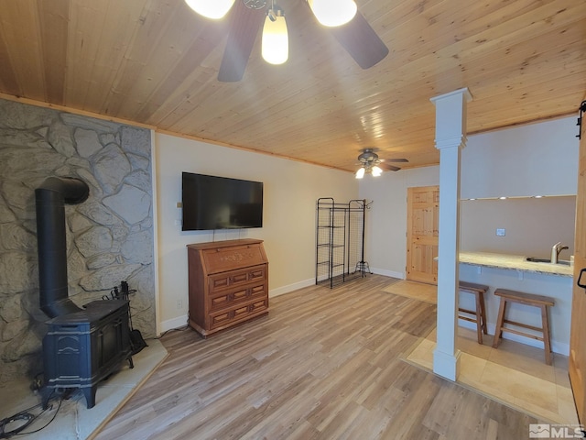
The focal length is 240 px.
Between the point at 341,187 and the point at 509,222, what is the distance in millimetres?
3074

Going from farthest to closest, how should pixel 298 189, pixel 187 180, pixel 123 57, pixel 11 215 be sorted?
pixel 298 189 > pixel 187 180 > pixel 11 215 > pixel 123 57

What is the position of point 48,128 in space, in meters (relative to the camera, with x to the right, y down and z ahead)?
(-2.32, -0.87, 2.28)

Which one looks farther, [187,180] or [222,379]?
[187,180]

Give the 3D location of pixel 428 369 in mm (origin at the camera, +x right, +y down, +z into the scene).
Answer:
(1327, 1461, 2340)

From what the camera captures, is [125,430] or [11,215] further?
[11,215]

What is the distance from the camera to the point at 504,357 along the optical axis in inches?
100

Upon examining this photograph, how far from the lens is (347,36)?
102 cm

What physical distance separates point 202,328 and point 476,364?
303cm

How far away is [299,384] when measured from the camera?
2.15 m

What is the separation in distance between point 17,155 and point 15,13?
1.47 m

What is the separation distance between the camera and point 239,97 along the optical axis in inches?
83.4

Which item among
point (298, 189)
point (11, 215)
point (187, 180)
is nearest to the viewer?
point (11, 215)

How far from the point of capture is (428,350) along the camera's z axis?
8.71 feet

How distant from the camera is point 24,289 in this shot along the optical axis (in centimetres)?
217

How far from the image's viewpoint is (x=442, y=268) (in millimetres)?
2201

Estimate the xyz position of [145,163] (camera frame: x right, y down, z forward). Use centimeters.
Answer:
(-175, -67, 283)

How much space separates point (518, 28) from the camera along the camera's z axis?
131 cm

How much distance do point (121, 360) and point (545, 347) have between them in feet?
13.7

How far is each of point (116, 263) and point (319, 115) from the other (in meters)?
2.74

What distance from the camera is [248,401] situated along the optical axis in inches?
76.9

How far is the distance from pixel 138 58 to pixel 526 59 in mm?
2557
